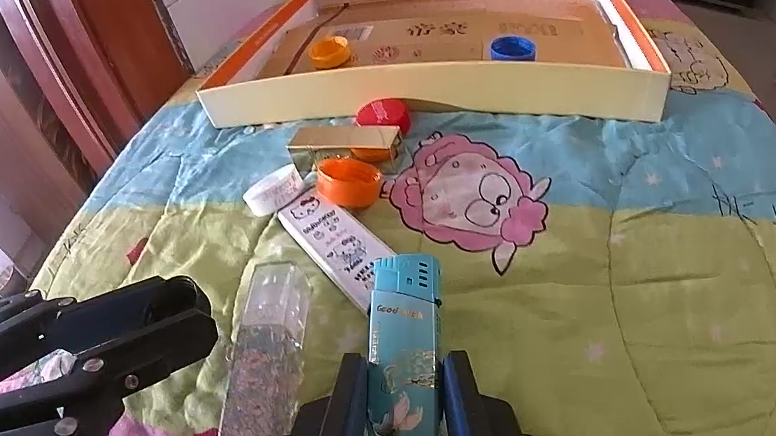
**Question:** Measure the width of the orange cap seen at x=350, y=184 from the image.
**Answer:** 29 mm

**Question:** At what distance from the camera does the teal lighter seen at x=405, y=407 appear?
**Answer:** 113 mm

